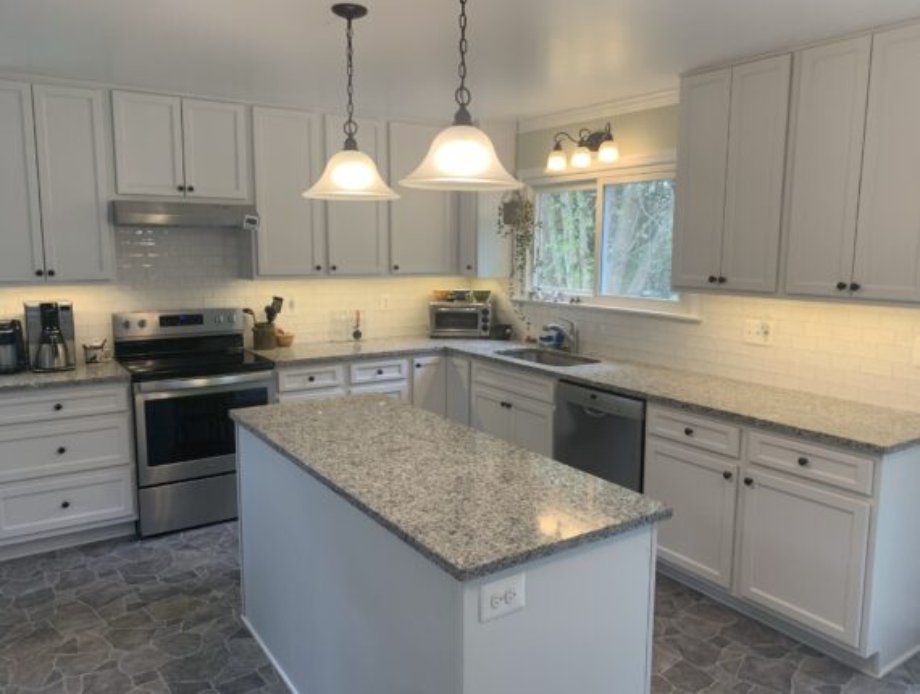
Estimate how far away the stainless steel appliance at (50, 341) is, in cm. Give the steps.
Edge pixels: (50, 301), (50, 372)
Actual size ≈ 38.0 cm
Size in pixels = 372 − 301 = 71 px
Focal length ≈ 720 px
Distance = focal length × actual size ÷ size in pixels = 720 × 38.0 ÷ 71 = 385.4 cm
